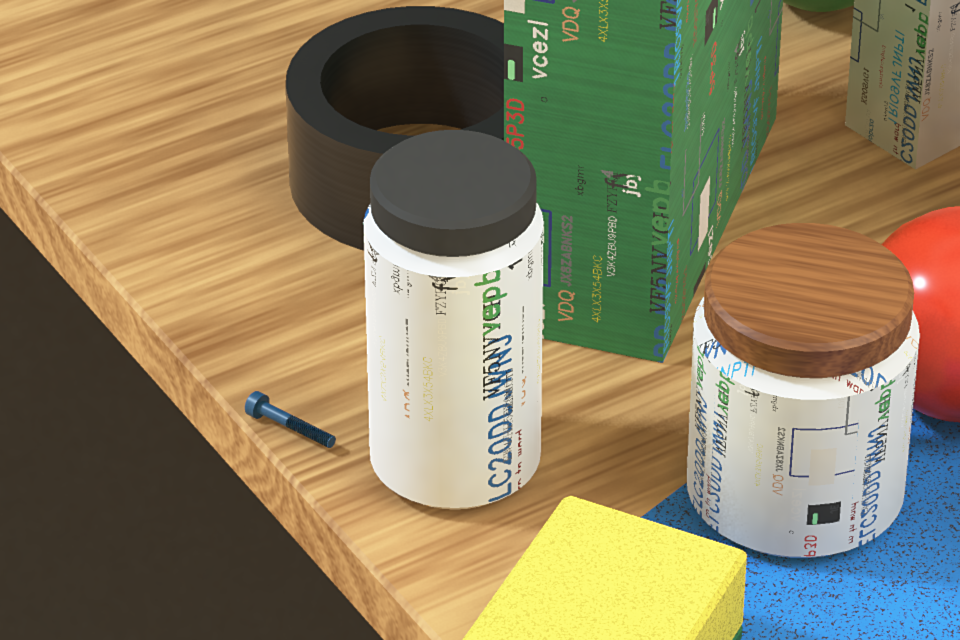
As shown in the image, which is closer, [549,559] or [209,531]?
[549,559]

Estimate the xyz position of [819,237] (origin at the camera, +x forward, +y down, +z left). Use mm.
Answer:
(1233, -28, -116)

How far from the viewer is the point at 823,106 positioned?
1.46m

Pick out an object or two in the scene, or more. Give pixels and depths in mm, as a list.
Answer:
- bolt [296, 424]: 1295 mm

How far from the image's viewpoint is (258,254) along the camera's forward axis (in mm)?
1385

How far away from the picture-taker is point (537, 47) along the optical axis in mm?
1263

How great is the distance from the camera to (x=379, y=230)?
1211mm

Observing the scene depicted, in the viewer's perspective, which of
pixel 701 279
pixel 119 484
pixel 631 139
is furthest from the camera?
pixel 119 484

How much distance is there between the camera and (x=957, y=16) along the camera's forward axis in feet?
4.58

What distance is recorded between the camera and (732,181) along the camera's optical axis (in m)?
1.39

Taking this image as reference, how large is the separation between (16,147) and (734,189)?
28.8 cm

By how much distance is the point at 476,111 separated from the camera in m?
1.44

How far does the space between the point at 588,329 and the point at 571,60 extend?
0.389 feet

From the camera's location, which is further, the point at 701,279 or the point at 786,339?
the point at 701,279

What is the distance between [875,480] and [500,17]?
1.188ft

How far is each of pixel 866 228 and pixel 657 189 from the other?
0.471 feet

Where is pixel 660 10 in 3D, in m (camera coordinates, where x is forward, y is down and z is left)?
(1.237, -0.106, -0.062)

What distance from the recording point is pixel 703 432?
1233 millimetres
